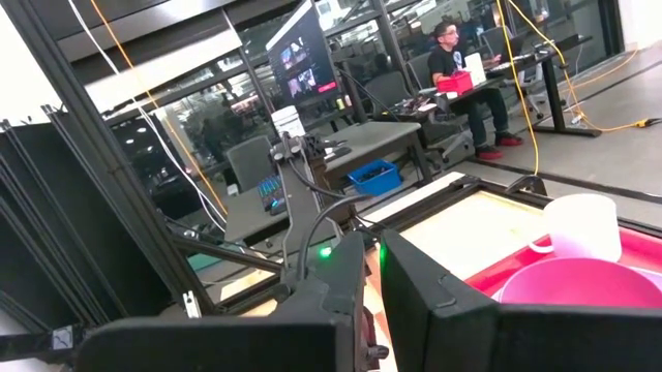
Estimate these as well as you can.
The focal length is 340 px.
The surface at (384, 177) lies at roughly 12.3 feet from the camera.
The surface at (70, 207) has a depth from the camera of 9.5 feet.
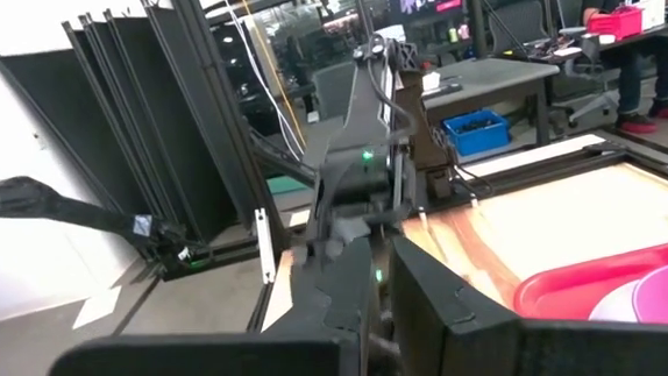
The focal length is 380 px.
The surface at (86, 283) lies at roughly 11.1 feet from the camera.
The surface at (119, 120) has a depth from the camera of 10.4 feet.
